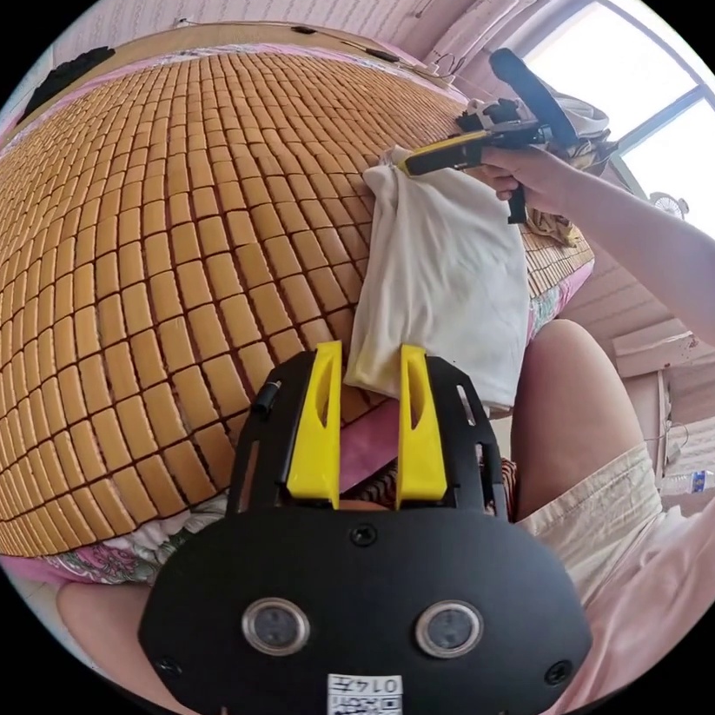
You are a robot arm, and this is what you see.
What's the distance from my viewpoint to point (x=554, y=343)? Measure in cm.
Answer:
Approximately 33.8 cm.
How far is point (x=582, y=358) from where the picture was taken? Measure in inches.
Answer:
Estimated at 11.3 in.
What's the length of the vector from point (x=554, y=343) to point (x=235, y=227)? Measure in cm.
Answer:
I get 48.0 cm.
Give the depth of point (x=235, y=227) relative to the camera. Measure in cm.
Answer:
17.4 cm.
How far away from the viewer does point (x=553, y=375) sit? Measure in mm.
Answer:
Depth: 306 mm.
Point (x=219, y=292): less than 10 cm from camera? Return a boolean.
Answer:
false
